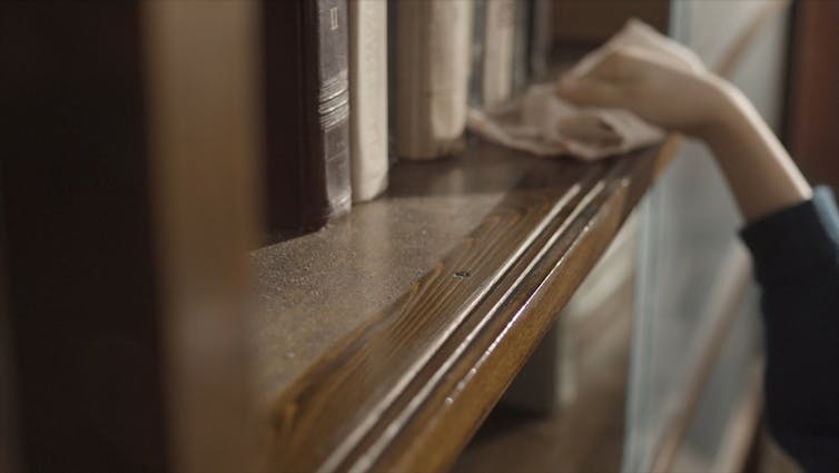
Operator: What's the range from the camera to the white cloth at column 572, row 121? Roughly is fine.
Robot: Approximately 1.6m
